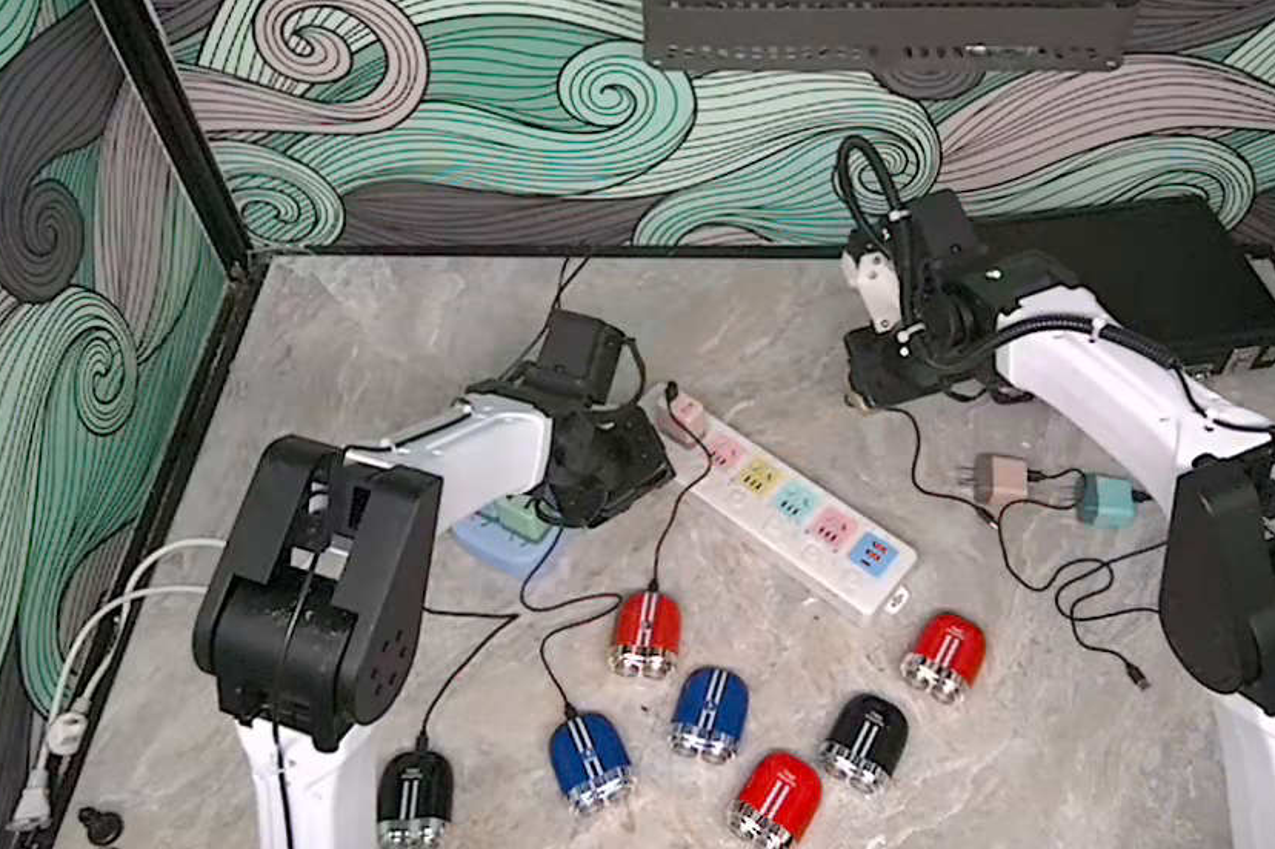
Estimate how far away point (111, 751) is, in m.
0.884
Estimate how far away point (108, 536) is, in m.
1.033
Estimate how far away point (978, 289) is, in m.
0.723
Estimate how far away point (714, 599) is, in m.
0.970
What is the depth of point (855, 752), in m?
0.849
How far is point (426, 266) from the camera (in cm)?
122.7
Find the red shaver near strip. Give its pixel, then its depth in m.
(648, 626), 0.919 m
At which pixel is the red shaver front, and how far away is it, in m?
(782, 797), 0.829 m
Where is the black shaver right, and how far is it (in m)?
(865, 735), 0.860 m
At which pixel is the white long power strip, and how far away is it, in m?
(775, 516), 0.990 m
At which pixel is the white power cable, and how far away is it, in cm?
(63, 734), 91.7 cm
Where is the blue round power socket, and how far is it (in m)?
(494, 546), 0.972 m
